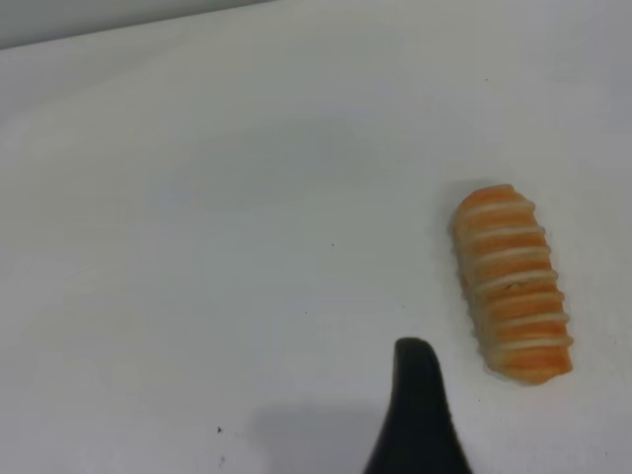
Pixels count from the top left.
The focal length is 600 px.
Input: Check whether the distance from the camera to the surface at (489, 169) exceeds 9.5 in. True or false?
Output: True.
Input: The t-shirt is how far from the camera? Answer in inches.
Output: Not visible.
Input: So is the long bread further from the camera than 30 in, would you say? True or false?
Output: False.
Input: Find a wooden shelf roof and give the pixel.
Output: No wooden shelf roof in this image.
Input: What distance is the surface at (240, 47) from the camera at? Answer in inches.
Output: 21.7
